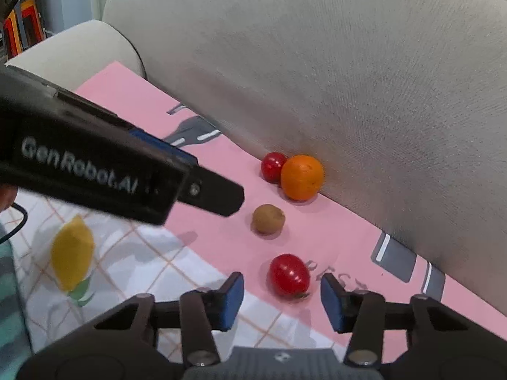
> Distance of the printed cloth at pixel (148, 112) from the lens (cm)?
30.0
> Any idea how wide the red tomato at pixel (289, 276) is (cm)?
3.2
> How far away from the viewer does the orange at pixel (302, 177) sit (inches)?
10.1
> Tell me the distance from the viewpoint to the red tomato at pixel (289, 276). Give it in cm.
19.6
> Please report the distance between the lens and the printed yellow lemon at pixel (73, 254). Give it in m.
0.186
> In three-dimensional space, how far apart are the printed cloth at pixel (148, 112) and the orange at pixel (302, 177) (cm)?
21.0
